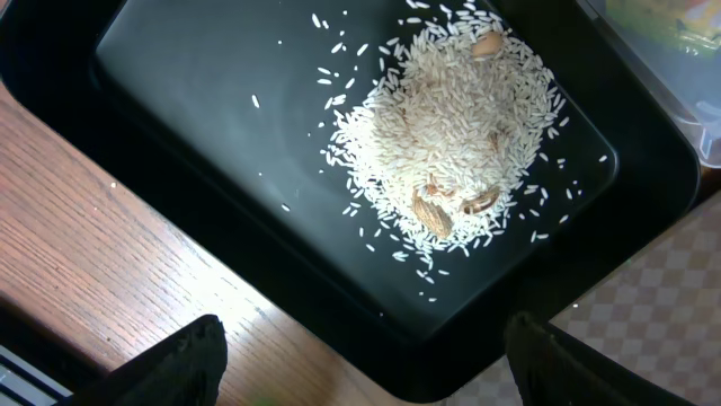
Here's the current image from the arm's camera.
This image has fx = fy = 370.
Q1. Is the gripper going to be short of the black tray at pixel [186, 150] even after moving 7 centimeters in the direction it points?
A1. yes

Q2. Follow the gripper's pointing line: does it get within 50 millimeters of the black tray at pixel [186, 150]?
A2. no

